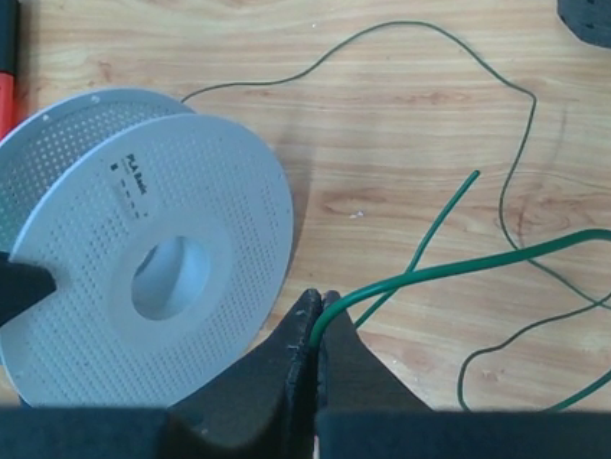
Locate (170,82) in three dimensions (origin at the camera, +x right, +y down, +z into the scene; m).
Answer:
(-0.118, -0.130, 0.557)

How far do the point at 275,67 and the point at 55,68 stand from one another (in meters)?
0.27

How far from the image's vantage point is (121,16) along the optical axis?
60.6 cm

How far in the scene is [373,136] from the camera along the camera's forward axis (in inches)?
17.66

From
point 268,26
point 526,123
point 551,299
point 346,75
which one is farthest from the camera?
point 268,26

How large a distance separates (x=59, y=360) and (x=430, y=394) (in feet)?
0.72

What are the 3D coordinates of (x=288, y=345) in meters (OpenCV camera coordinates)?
(-0.003, 0.019, 0.105)

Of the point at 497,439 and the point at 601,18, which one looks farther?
the point at 601,18

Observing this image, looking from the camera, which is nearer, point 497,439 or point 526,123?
point 497,439

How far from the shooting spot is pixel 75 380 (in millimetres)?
342

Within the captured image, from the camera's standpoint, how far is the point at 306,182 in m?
0.47

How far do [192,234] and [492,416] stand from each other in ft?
1.11

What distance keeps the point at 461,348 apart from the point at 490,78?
18.2 cm

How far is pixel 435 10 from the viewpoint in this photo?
1.455 ft

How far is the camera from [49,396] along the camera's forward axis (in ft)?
1.10

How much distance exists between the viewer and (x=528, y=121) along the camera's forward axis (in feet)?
1.29

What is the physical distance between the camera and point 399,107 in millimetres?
443

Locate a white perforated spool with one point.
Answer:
[136, 263]

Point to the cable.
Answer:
(548, 248)
